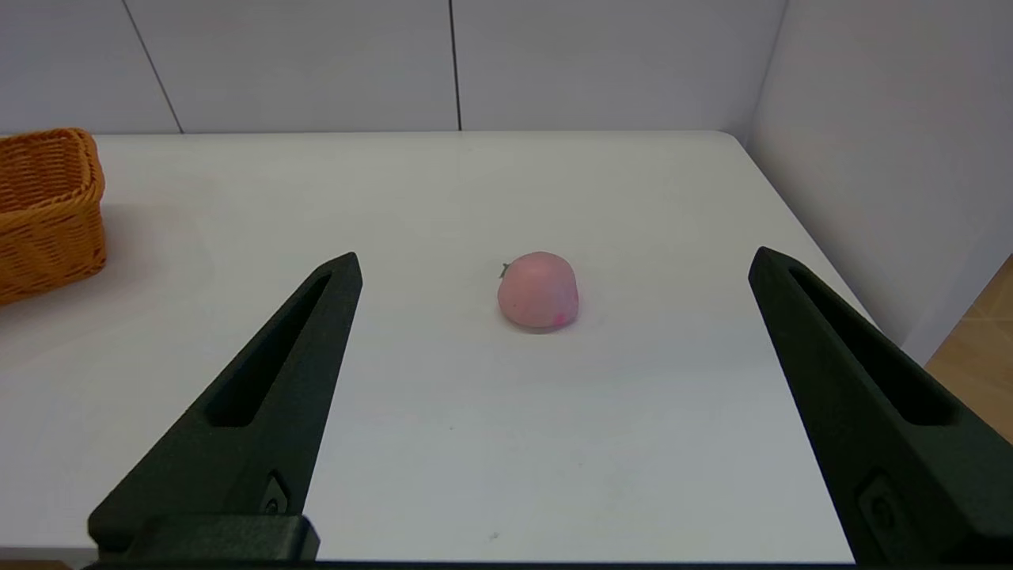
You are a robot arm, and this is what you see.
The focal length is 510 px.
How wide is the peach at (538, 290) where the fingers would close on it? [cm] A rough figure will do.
6 cm.
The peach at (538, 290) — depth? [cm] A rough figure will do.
38 cm.
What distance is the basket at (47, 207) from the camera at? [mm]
420 mm.
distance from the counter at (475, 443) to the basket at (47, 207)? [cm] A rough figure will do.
41 cm.
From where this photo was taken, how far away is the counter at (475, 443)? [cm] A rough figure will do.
33 cm.
